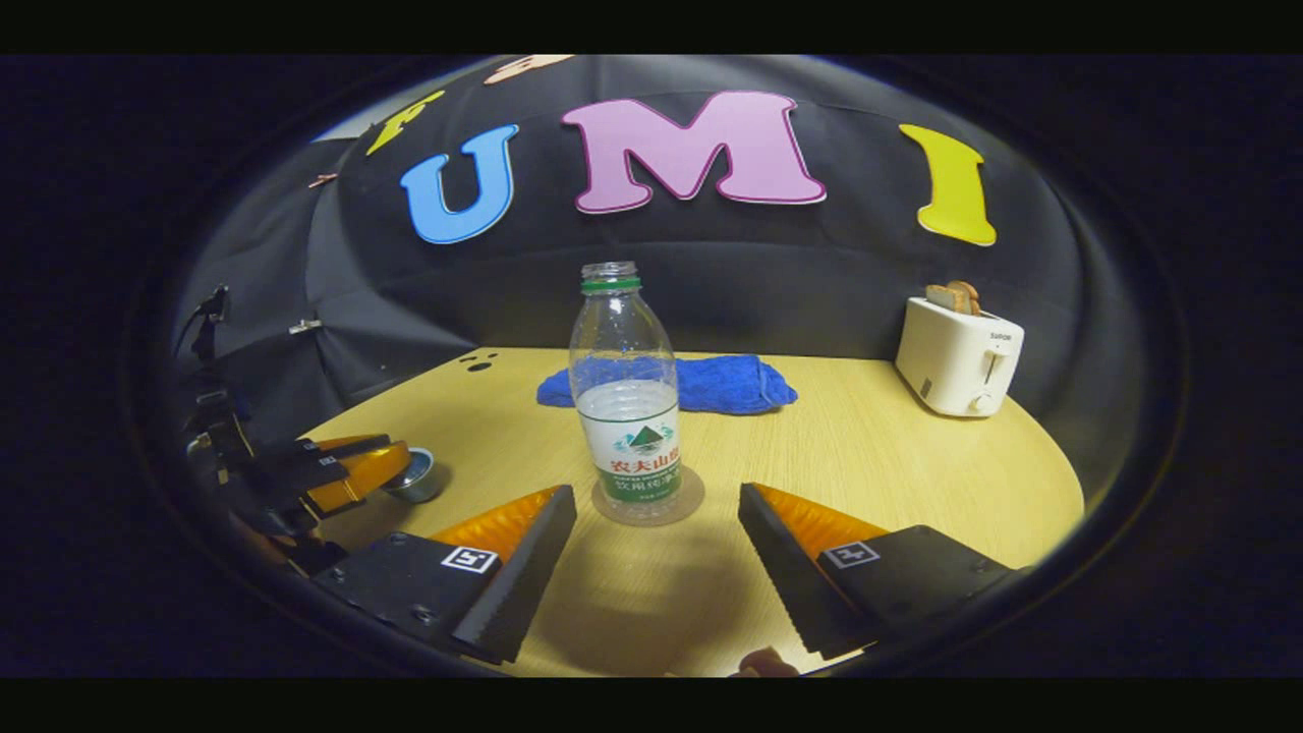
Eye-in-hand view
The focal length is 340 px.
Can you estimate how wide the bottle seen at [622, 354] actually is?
2.6 in
